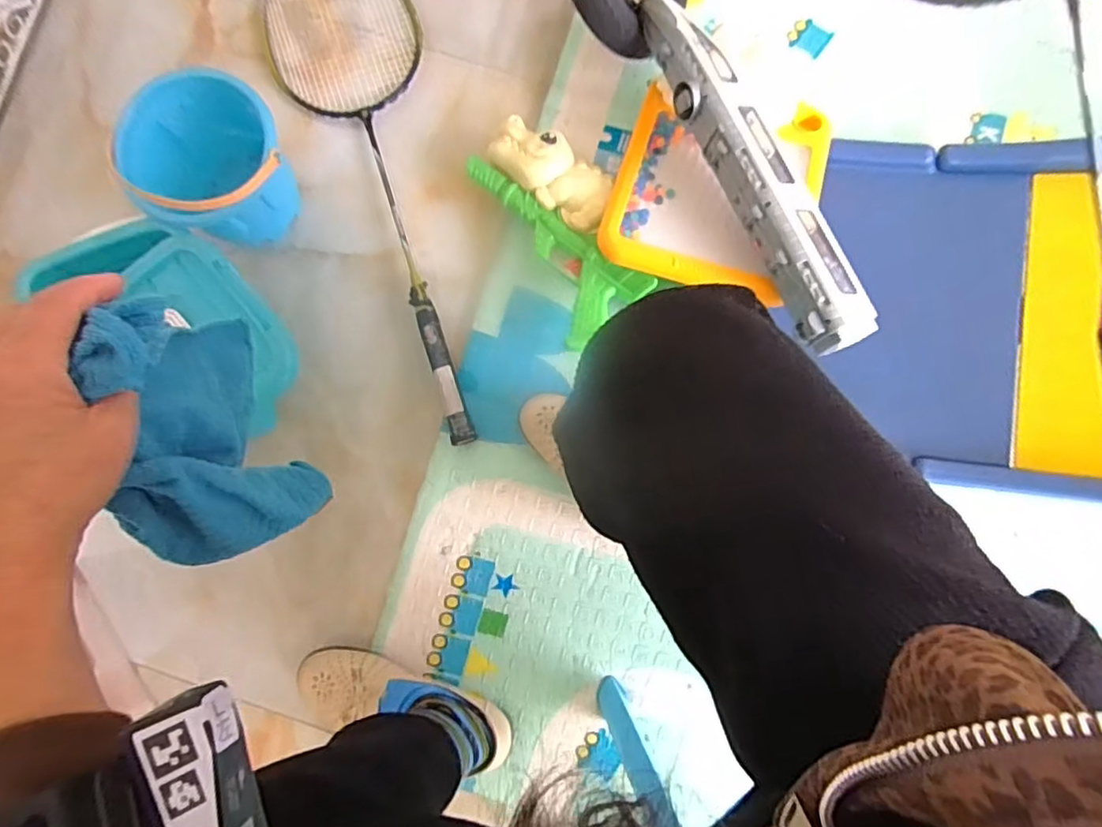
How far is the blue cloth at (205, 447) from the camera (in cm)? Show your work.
Opposite edges: (117, 300), (250, 551)
Physical size ≈ 17.1 cm
Size in pixels = √((250 − 117)² + (551 − 300)²) = 284 px
Focal length ≈ 610 px
Depth = focal length × physical size ÷ size in pixels = 610 × 17.1 ÷ 284 = 36.7 cm
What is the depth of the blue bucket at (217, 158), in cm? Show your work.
Opposite edges: (113, 166), (291, 168)
Physical size ≈ 19.7 cm
Size in pixels = √((291 − 113)² + (168 − 166)²) = 178 px
Depth = focal length × physical size ÷ size in pixels = 610 × 19.7 ÷ 178 = 67.5 cm
